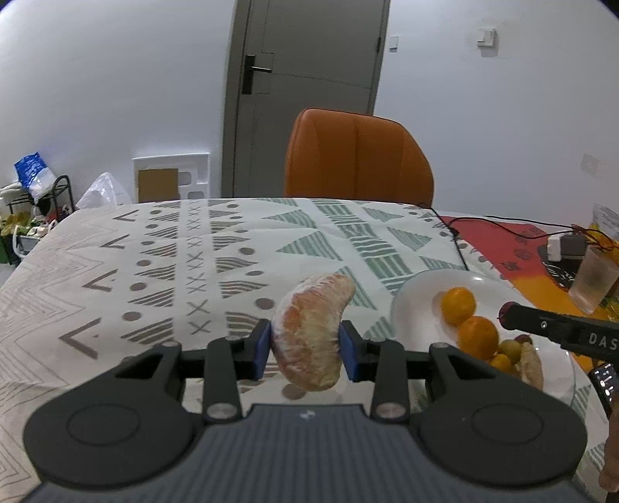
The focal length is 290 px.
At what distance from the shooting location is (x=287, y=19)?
1178mm

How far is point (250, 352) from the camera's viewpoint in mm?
102

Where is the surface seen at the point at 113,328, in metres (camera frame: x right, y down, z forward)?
(-0.169, 0.061, 0.204)

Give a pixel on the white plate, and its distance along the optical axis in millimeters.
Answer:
(416,300), 263 millimeters

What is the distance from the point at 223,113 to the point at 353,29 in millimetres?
928

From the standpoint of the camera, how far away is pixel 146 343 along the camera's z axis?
0.670 feet

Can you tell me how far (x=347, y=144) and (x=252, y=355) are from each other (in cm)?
75.2

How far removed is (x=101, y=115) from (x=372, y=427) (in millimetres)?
1830

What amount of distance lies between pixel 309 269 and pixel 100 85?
1.69 m

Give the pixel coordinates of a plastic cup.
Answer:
(592, 278)

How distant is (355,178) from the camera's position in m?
0.80

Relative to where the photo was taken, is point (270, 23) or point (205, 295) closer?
point (205, 295)

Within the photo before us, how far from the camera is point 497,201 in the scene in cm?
86.4

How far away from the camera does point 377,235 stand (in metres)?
0.42

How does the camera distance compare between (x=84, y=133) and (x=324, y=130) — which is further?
(x=84, y=133)

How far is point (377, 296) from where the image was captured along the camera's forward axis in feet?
0.99

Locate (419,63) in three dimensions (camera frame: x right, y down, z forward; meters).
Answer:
(0.569, -0.986, 1.128)

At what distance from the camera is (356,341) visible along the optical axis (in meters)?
0.11

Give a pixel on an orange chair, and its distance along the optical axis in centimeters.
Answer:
(358, 154), 78.5 centimeters

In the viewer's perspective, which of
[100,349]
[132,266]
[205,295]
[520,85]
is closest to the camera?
[100,349]

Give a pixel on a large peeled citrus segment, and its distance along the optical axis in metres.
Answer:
(311, 328), 0.139 metres
